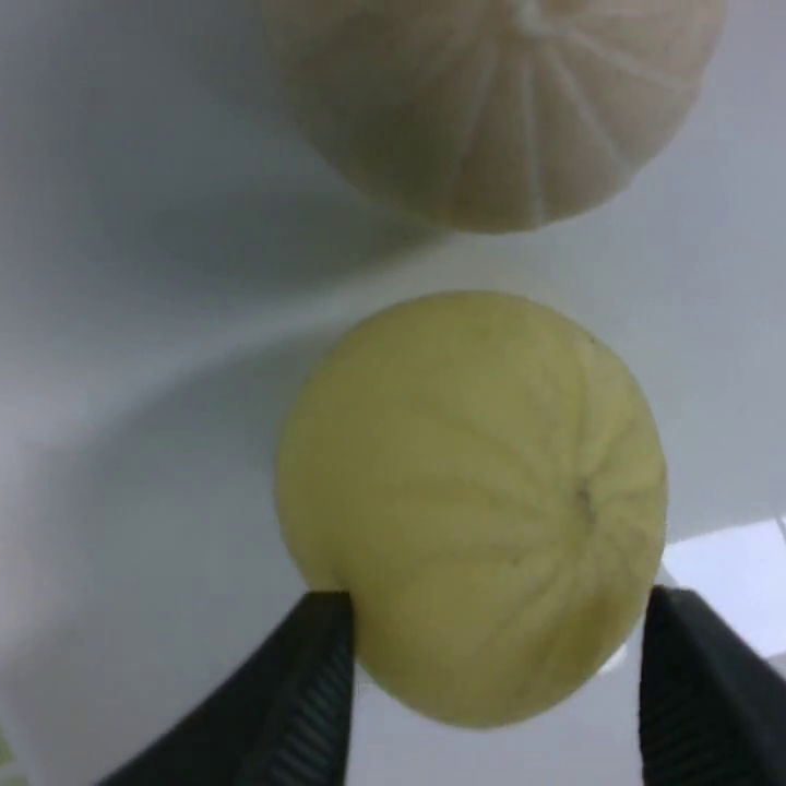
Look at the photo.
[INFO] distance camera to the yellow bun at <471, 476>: 10.9 centimeters
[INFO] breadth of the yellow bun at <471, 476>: 4.3 centimeters
